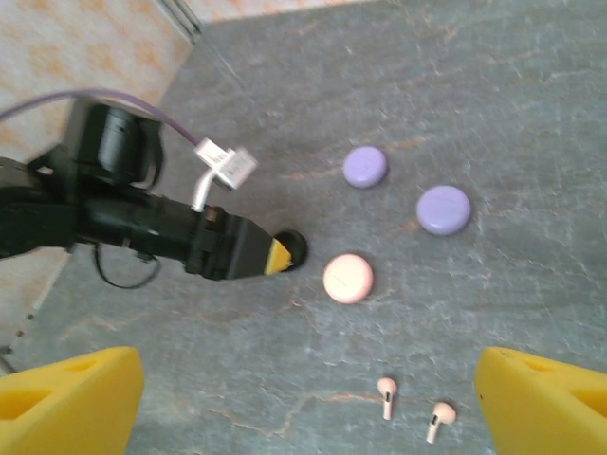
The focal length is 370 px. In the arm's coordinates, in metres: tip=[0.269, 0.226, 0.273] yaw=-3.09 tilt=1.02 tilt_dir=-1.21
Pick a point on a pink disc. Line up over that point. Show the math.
Pink disc: at (348, 274)
Spot straight below the gripper: (447, 403)
Error right in the image ≈ -0.072 m
Error up in the image ≈ 0.116 m
Image right, in the arm's axes = (cos(yaw), sin(yaw)) = (cos(-3.09), sin(-3.09)) = (-0.999, -0.052)
Image up, in the arm's axes = (-sin(yaw), cos(yaw)) = (0.052, -0.999)
Move = error right · image right + error up · image up = -0.072 · (-0.999, -0.052) + 0.116 · (0.052, -0.999) = (0.078, -0.112) m
Target = tip + move = (0.269, 0.226) + (0.078, -0.112) = (0.347, 0.114) m
Distance to move = √(0.078² + (-0.112)²) = 0.136 m
Lined up before moving (within 0.02 m)? 0.136 ≥ 0.02, so no
